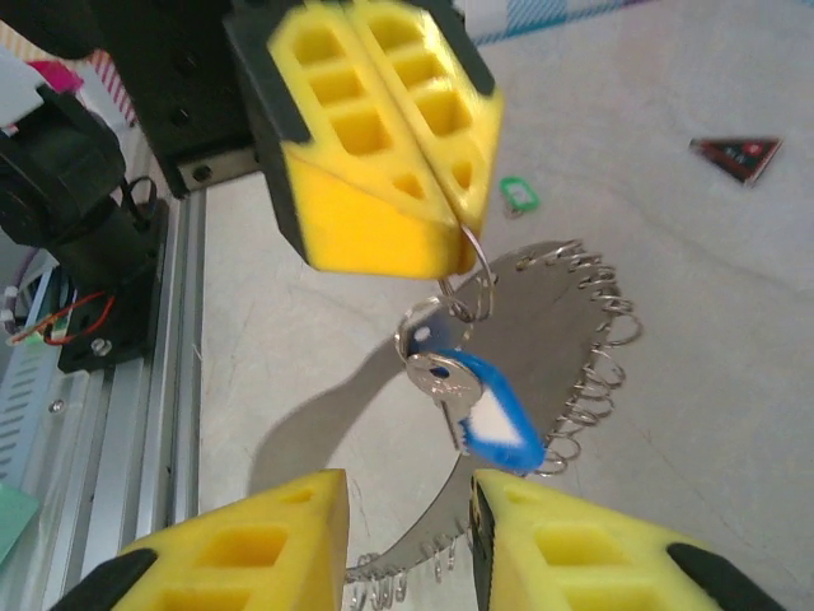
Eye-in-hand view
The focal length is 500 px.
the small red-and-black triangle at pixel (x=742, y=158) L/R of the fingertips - Right.
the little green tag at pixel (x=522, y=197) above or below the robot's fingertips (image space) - Above.
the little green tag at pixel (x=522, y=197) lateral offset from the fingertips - Right 9.8 centimeters.
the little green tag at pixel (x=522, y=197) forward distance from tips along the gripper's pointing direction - 34.8 centimeters.
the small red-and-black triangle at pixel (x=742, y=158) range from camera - 39.9 centimeters.
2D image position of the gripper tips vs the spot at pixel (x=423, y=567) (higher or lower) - Higher.
